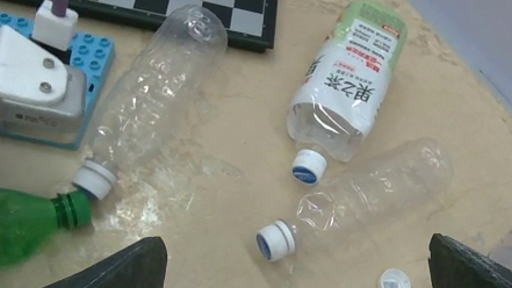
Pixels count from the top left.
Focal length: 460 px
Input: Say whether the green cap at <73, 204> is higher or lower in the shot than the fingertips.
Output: Higher.
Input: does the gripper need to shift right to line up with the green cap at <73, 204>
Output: No.
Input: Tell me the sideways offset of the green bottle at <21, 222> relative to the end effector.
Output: Left: 8.4 inches.
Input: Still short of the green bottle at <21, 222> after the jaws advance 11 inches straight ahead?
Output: No.
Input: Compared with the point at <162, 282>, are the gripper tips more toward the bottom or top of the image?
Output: Top.
